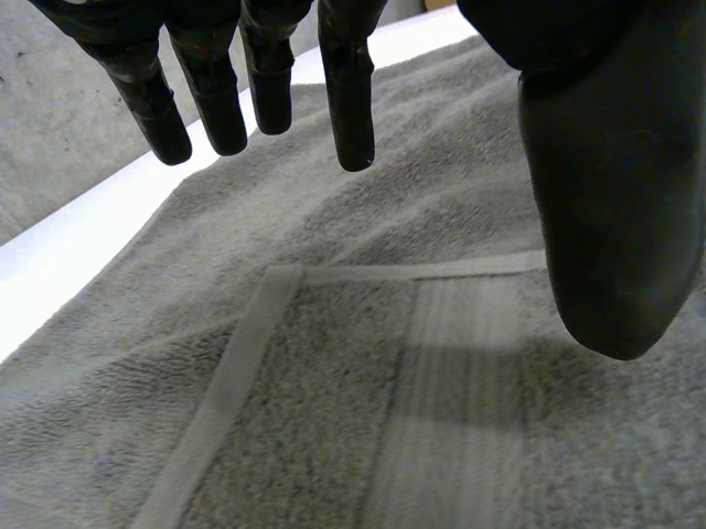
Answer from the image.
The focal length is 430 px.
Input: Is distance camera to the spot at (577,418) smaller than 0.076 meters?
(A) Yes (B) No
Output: B
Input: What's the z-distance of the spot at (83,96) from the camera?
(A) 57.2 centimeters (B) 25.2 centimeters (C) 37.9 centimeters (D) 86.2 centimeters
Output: A
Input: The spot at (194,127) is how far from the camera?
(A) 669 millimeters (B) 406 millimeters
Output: A
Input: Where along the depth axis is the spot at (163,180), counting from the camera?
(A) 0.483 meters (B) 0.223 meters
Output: A
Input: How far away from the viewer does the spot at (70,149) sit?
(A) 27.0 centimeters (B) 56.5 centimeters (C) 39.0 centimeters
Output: B
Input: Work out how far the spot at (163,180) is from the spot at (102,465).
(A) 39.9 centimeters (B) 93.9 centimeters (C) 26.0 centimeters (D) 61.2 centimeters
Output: A
